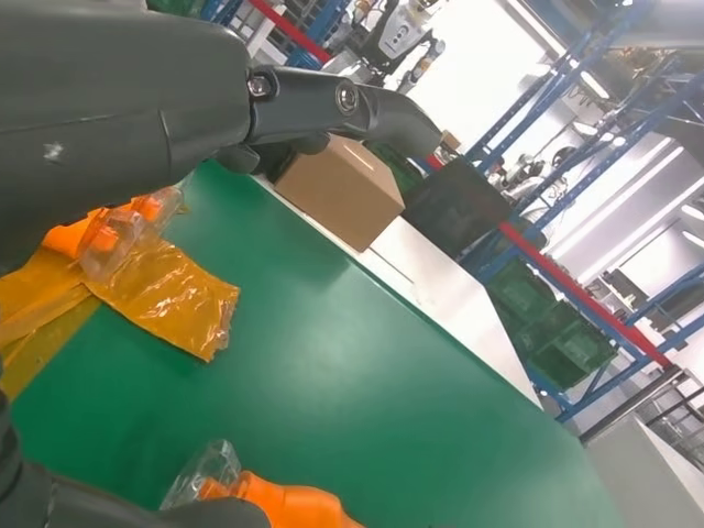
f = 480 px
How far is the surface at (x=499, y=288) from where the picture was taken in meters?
2.598 m
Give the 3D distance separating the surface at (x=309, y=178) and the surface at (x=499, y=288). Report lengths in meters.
2.001 m
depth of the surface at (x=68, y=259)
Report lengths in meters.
0.362 m
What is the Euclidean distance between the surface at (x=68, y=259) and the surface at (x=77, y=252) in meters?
0.013 m
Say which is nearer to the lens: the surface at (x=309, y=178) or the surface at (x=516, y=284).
the surface at (x=309, y=178)
